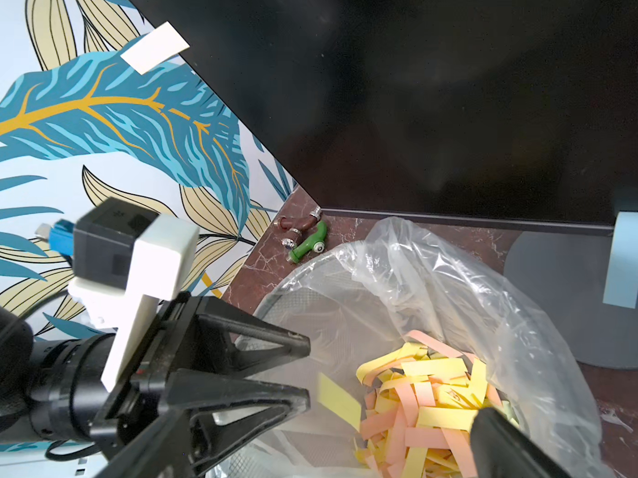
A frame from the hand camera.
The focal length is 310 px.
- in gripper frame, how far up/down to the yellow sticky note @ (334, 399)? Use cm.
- 21.4 centimetres down
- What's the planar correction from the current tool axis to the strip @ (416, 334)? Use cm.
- 9.4 centimetres to the right, 14.3 centimetres down
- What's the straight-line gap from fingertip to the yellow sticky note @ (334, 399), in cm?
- 27.9 centimetres
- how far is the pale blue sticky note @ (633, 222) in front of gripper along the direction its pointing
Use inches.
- 6.1 inches
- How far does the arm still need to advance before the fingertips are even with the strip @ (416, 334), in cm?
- 20.0 centimetres
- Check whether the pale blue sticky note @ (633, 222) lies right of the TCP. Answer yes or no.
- yes
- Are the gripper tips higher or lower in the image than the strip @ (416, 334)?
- lower
